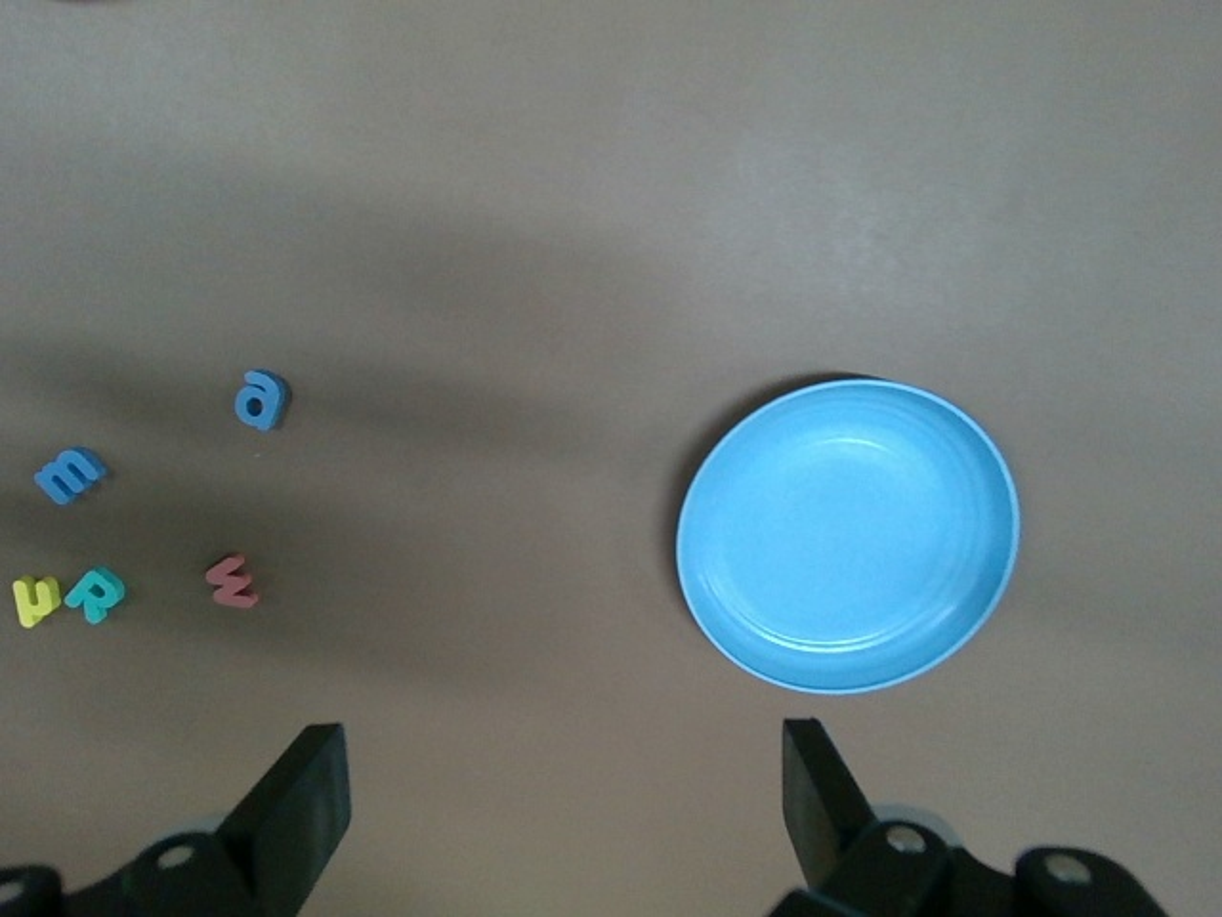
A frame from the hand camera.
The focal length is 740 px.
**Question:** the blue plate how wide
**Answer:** 19.6 centimetres

